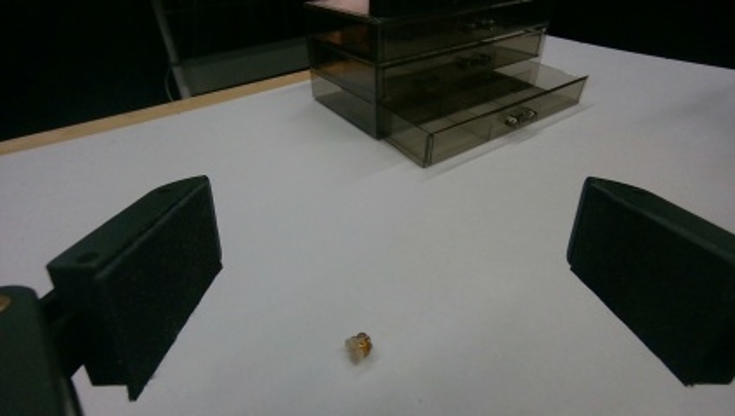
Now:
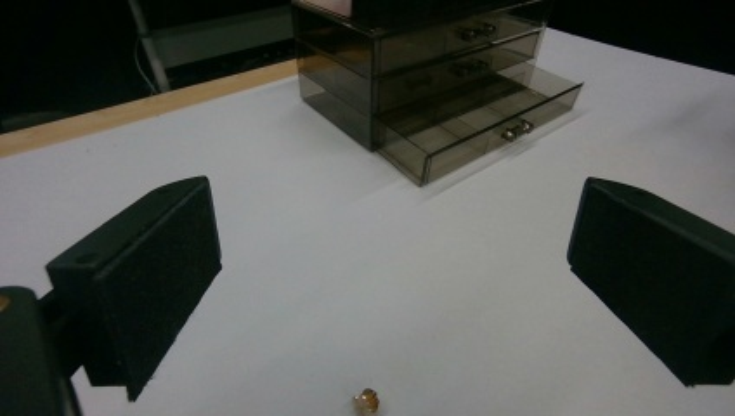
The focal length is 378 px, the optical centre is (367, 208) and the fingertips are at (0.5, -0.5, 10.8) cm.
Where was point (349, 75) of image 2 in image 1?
[357, 68]
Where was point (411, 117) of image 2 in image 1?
[418, 107]
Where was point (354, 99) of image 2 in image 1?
[361, 90]
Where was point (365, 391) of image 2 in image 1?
[358, 335]
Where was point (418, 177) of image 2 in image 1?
[422, 159]
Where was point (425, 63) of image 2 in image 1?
[428, 53]
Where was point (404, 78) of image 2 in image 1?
[409, 67]
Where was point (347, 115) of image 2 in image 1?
[356, 108]
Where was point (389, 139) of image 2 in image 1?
[395, 127]
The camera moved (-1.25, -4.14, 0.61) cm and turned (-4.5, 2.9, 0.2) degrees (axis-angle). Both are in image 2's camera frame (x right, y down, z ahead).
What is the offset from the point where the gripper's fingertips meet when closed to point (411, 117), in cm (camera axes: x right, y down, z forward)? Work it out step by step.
Same point in image 1: (418, 107)
Lens distortion: small
With the camera's turn undone = (418, 107) rotated by (4.5, -2.9, -0.2) degrees = (399, 75)
Shift in y = 75 - 117 = -42 px
Pixels from centre = 75 - 208 = -133 px
Depth = (focal length * move down - pixels from centre * move ahead) / shift = (378 * (-4.14) - (-133) * 0.61) / (-42) = (-1564.92 - (-81.13)) / (-42) = -1483.79 / (-42) = 35.3 cm
Right of the camera = (x - centre x) * depth / focal length = (411 - 367) * 35.3 / 378 = 4.1 cm
Down from the camera = (y - centre y) * depth / focal length = (117 - 208) * 35.3 / 378 = -8.5 cm
From the fingertips = (right, down, depth) - fingertips = (4.1, -8.5, 35.3) - (0.5, -0.5, 10.8) = (3.6, -8.0, 24.5) cm
Would closing now pinch that exact spot? no
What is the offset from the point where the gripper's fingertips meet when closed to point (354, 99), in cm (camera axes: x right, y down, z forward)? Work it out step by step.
Same point in image 1: (361, 90)
Lens distortion: small
With the camera's turn undone = (361, 90) rotated by (4.5, -2.9, -0.2) degrees = (341, 56)
Shift in y = 56 - 99 = -43 px
Pixels from centre = 56 - 208 = -152 px
Depth = (focal length * move down - pixels from centre * move ahead) / shift = (378 * (-4.14) - (-152) * 0.61) / (-43) = (-1564.92 - (-92.72)) / (-43) = -1472.2 / (-43) = 34.2 cm
Right of the camera = (x - centre x) * depth / focal length = (354 - 367) * 34.2 / 378 = -1.2 cm
Down from the camera = (y - centre y) * depth / focal length = (99 - 208) * 34.2 / 378 = -9.9 cm
From the fingertips = (right, down, depth) - fingertips = (-1.2, -9.9, 34.2) - (0.5, -0.5, 10.8) = (-1.7, -9.4, 23.4) cm
Would closing now pinch that exact spot? no
